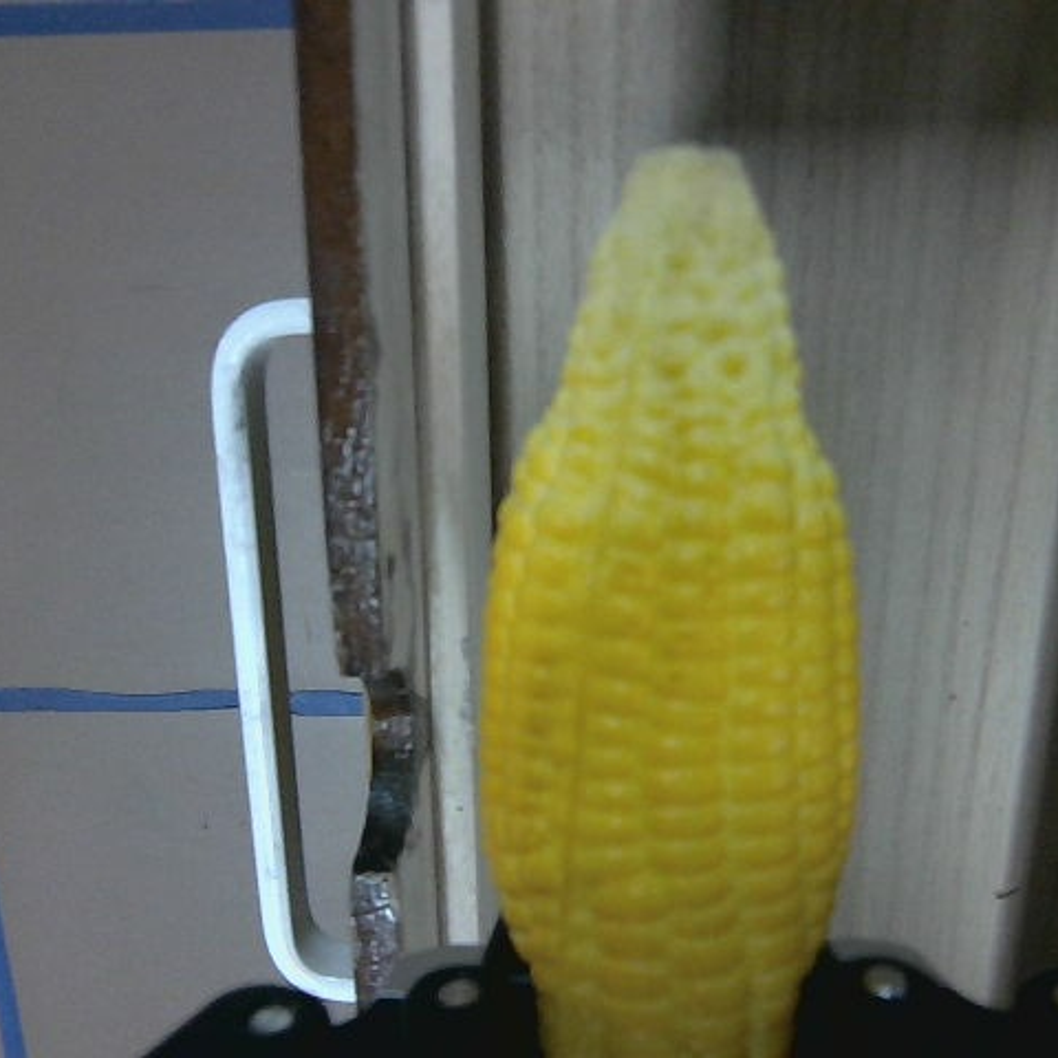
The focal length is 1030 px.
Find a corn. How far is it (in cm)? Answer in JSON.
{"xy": [671, 666], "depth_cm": 10.9}
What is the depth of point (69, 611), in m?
0.40
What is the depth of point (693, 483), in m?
0.11
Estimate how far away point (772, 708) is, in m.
0.11
